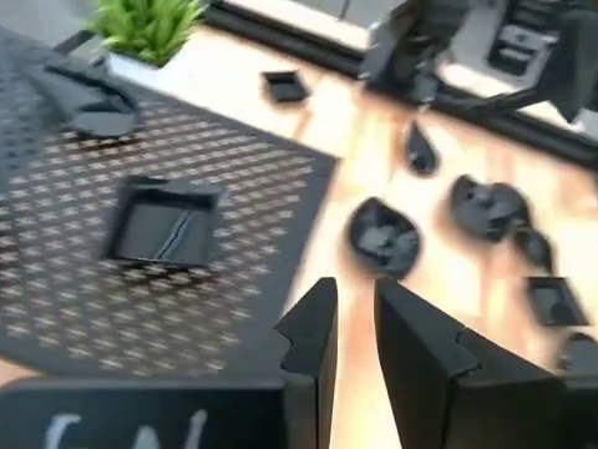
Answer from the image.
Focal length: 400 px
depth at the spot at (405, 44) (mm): 598
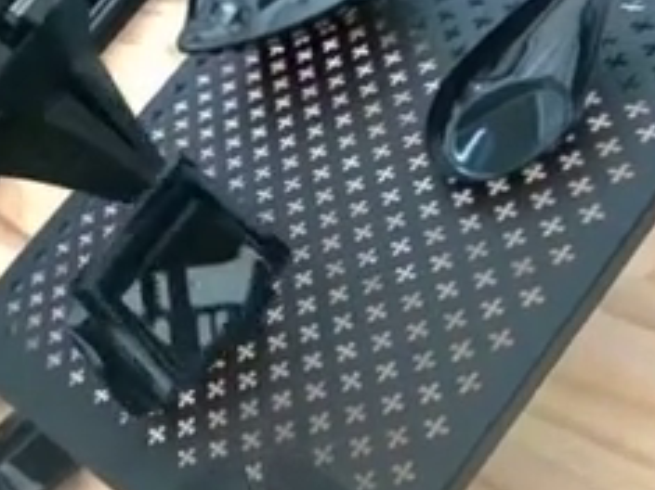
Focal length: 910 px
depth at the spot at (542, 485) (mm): 382
